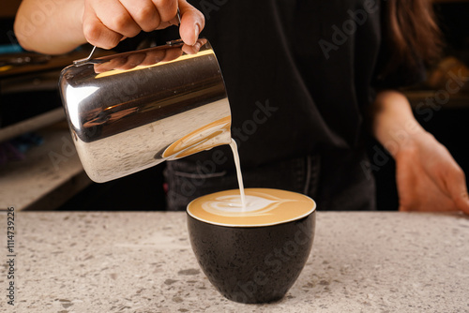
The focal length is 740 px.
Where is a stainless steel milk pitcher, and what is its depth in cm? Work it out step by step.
Pixel: (144, 109)
Edge pixels: (69, 124), (225, 92)
Size in the image = sqrt((225 - 69)^2 + (124 - 92)^2) = 159 px
Physical size ≈ 11.7 cm
Depth = focal length * physical size / size in the image = 740 * 11.7 / 159 = 54.5 cm
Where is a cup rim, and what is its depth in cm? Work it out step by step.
Pixel: (255, 225)
Edge pixels: (190, 216), (315, 210)
Size in the image = sqrt((315 - 190)^2 + (216 - 210)^2) = 125 px
Physical size ≈ 9.5 cm
Depth = focal length * physical size / size in the image = 740 * 9.5 / 125 = 56.2 cm
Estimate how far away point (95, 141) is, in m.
0.527
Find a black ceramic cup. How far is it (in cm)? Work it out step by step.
Pixel: (252, 257)
Edge pixels: (196, 258), (309, 255)
Size in the image = sqrt((309 - 196)^2 + (258 - 255)^2) = 113 px
Physical size ≈ 8.5 cm
Depth = focal length * physical size / size in the image = 740 * 8.5 / 113 = 55.7 cm
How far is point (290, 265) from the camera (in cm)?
56.3
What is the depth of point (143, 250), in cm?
68.2
